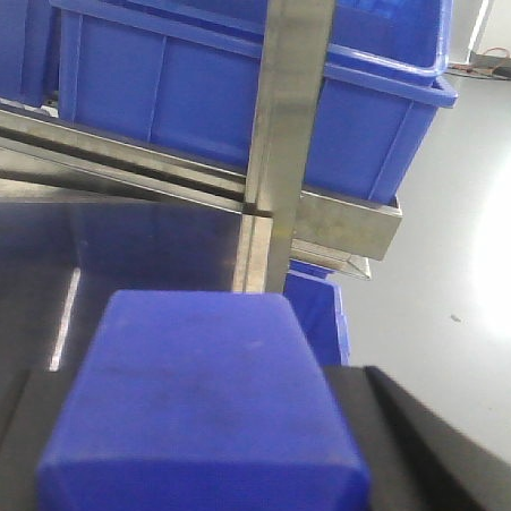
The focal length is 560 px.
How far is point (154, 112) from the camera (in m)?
0.696
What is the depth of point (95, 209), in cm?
64.4
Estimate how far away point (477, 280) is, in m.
1.888
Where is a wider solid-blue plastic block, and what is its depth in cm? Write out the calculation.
Pixel: (201, 431)
Edges: (60, 417), (341, 417)
Size in pixels = 341 - 60 = 281 px
Actual size ≈ 3.9 cm
Distance from the camera = focal length × actual size / size in pixels = 560 × 3.9 / 281 = 7.8 cm
